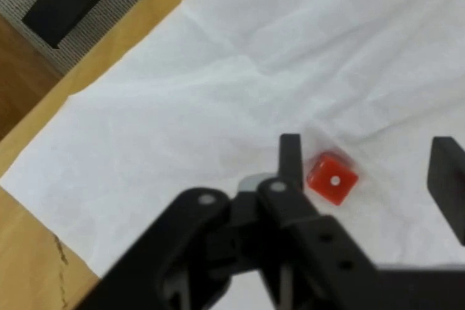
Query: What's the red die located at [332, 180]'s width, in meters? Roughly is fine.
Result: 0.02 meters
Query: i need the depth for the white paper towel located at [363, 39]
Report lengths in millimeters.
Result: 186 millimeters
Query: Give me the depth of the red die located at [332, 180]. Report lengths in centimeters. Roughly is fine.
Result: 19 centimeters
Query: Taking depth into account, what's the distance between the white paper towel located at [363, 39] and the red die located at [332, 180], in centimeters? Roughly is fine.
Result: 6 centimeters
